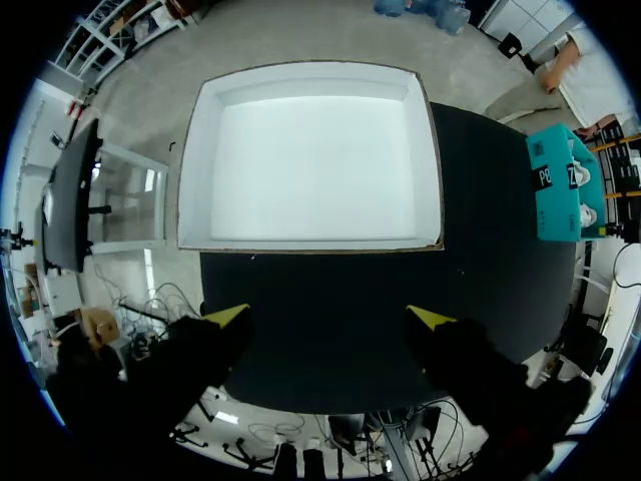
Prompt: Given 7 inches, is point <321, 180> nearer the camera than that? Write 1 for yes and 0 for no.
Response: 0

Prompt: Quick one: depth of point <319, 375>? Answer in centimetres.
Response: 36.2 centimetres

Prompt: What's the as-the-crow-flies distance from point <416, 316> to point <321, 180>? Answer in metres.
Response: 0.303 metres

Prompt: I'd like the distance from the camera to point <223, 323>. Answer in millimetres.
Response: 72 millimetres

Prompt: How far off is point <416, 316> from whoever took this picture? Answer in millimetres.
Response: 83 millimetres

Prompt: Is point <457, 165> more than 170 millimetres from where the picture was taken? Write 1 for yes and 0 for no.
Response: 1

